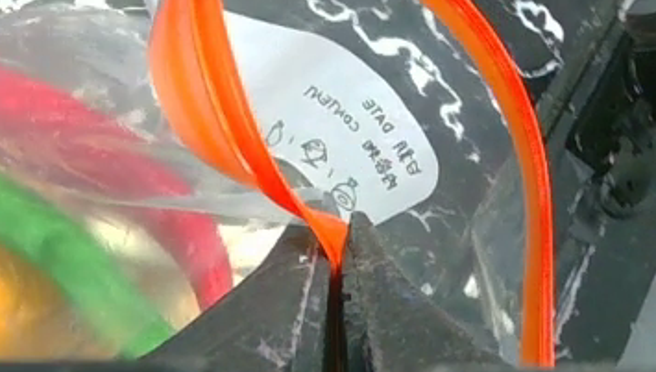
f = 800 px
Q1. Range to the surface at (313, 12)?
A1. Around 45.2 cm.

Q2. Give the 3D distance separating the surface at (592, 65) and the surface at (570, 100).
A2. Just about 3.9 cm.

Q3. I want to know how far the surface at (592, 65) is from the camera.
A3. Close to 55.1 cm.

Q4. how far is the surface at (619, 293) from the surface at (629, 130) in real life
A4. Close to 11.3 cm.

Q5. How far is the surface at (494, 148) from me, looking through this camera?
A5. That's 49.4 cm.

